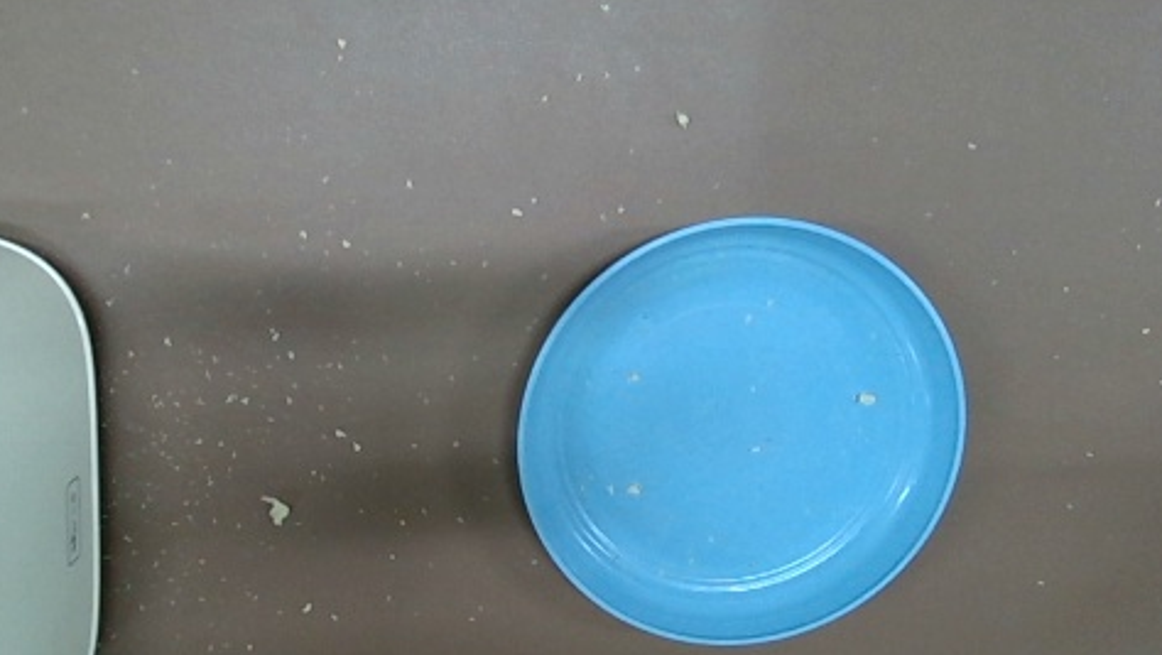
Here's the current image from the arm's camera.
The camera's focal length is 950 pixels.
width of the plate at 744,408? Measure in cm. ~19.9 centimeters
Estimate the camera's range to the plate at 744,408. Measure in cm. ~43.5 centimeters
